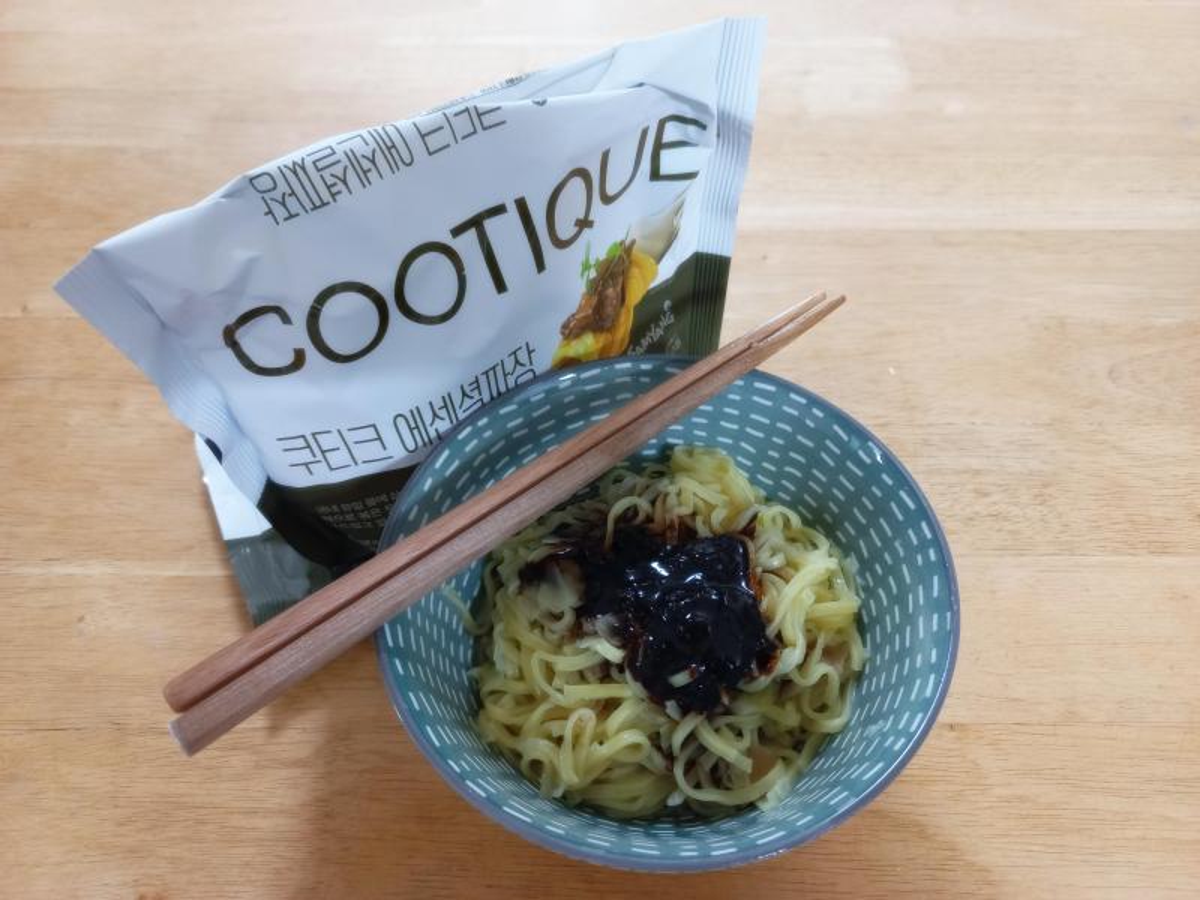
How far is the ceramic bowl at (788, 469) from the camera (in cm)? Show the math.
Edge pixels: (379, 629), (961, 629)
Physical size ≈ 17.5 cm
Apparent size = 961 − 379 = 582 px
Focal length ≈ 870 px
Distance from the camera = focal length × physical size / apparent size = 870 × 17.5 / 582 = 26.2 cm
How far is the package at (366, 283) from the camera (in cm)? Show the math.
Edge pixels: (152, 381), (760, 24)
Physical size ≈ 22.9 cm
Apparent size = √((760 − 152)² + (381 − 24)²) = 705 px
Distance from the camera = focal length × physical size / apparent size = 870 × 22.9 / 705 = 28.3 cm
